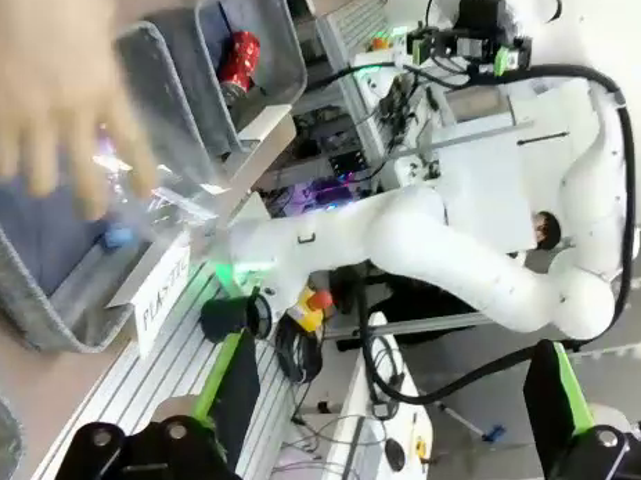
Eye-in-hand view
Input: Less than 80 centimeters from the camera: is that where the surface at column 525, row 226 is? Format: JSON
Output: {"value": false}
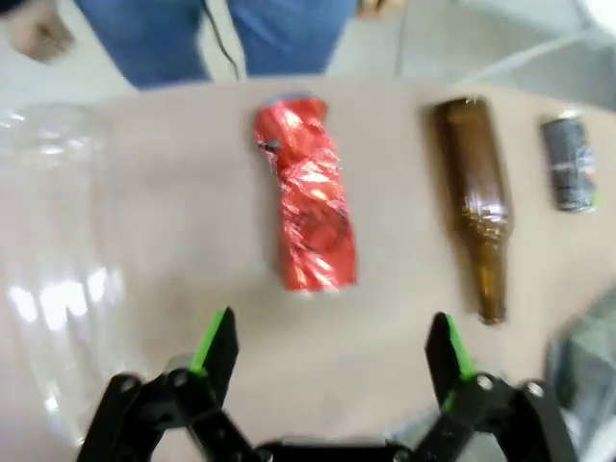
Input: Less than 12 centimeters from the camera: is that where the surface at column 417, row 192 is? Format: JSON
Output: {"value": false}
